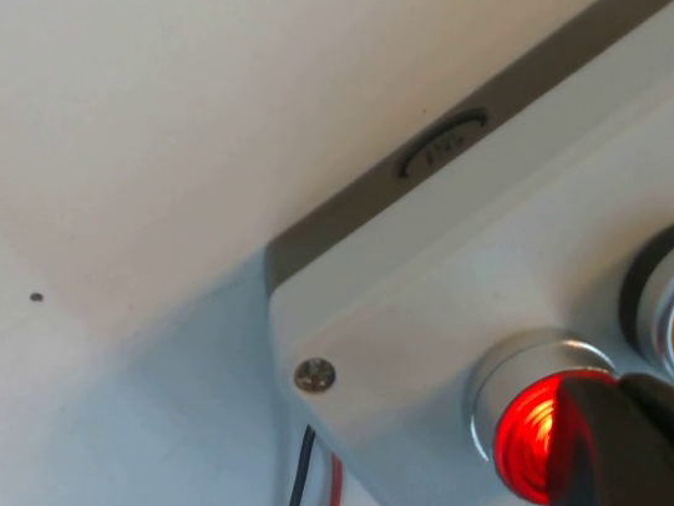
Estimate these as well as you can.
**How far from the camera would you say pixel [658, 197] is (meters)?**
The camera is 0.124 m from pixel [658, 197].

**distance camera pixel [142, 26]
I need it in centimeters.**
17.1 cm or so.

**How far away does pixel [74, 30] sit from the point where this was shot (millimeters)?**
The depth is 170 mm.

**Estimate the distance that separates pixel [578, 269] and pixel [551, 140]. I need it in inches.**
I get 0.9 in.

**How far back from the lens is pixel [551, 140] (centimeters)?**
Its depth is about 12.8 cm.

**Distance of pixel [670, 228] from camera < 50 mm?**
No

